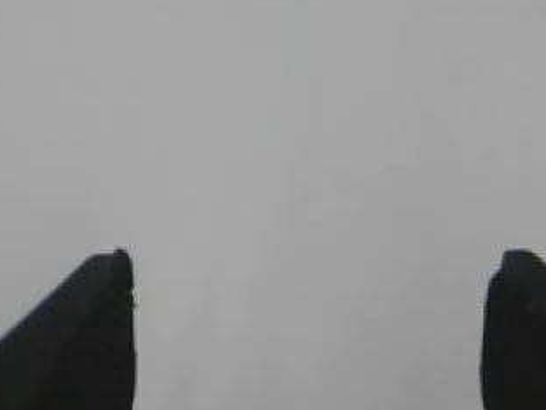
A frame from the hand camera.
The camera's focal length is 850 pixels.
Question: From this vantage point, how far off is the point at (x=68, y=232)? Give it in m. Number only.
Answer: 0.391

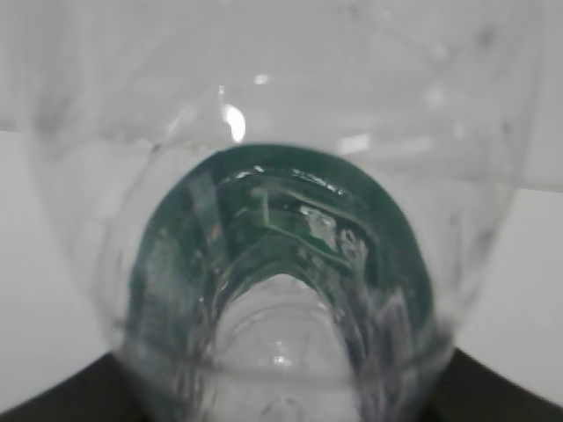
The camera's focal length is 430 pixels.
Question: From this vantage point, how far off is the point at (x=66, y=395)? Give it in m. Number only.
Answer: 0.065

